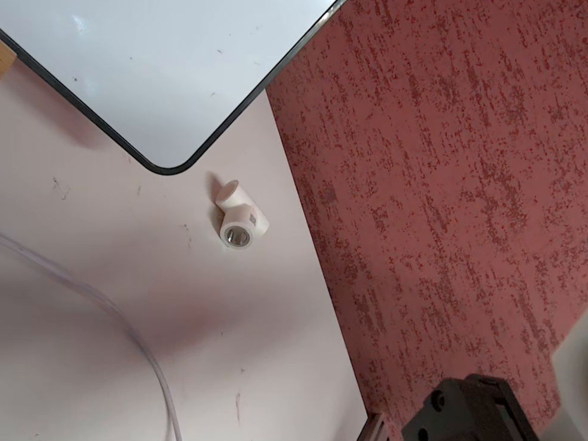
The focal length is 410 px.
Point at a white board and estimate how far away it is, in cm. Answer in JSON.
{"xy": [153, 15], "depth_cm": 23.9}
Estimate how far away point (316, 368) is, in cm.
57.0
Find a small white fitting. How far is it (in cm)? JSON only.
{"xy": [238, 221], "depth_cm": 43.8}
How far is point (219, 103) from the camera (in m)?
0.28
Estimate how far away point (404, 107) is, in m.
0.69
